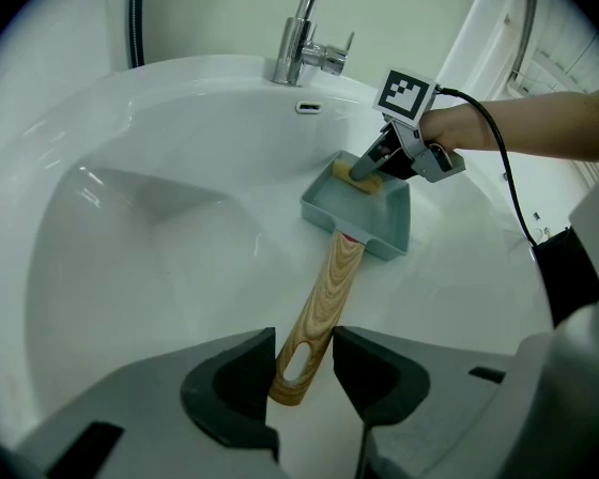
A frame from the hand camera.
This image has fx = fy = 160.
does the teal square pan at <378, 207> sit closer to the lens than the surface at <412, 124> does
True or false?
False
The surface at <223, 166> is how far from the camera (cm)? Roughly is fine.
About 19 centimeters
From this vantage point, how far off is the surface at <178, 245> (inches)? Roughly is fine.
About 7 inches
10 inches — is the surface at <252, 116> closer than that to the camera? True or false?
True
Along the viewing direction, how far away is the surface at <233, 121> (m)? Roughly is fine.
About 0.16 meters
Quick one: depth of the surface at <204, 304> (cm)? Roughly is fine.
About 14 centimeters
